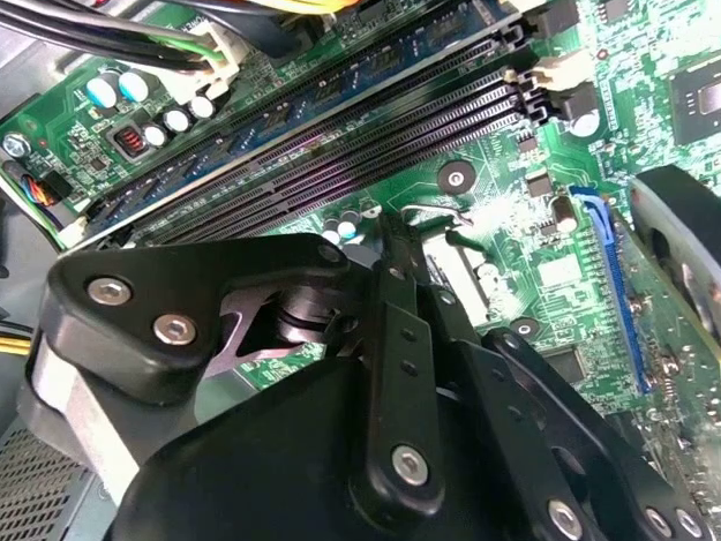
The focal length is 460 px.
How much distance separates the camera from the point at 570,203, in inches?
5.7in.
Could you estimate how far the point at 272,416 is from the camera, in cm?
7.1cm.
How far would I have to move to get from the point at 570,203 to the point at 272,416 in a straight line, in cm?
11.9cm.
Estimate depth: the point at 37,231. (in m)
0.182m.
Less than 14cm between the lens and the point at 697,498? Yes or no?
No.
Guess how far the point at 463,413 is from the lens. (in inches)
3.4in.
